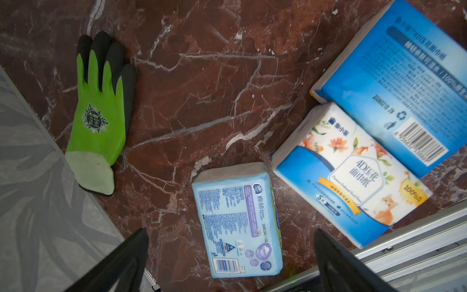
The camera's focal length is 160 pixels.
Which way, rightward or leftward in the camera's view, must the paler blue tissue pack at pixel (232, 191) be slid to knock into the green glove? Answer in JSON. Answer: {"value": "leftward"}
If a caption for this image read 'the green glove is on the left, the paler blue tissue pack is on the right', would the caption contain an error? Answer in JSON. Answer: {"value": "no"}
